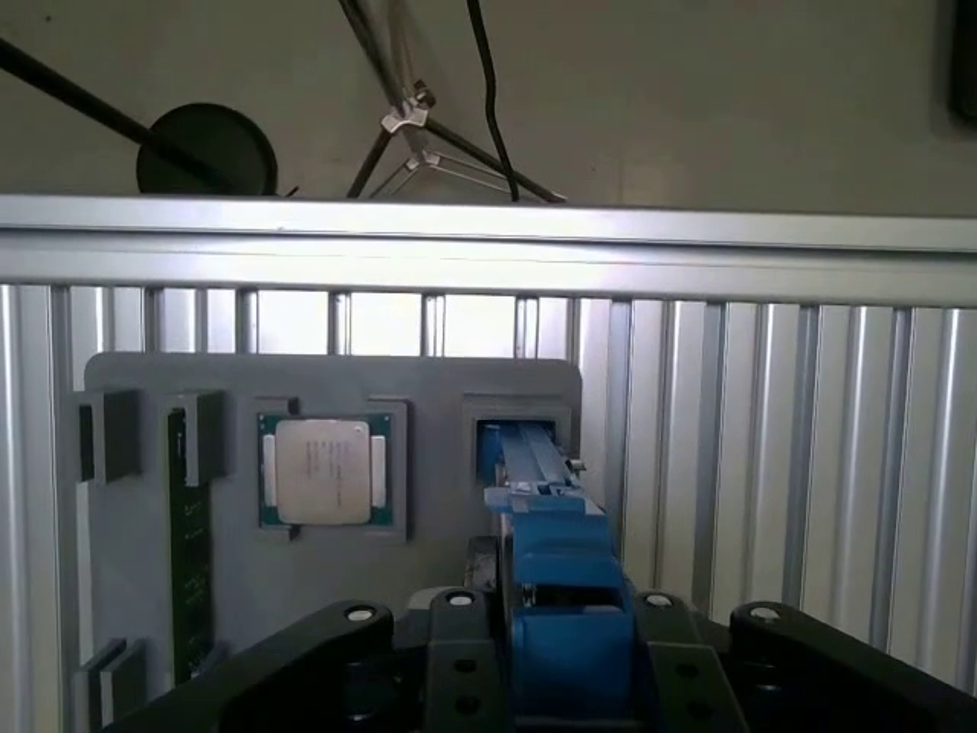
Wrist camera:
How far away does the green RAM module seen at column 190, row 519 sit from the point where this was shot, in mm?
237 millimetres
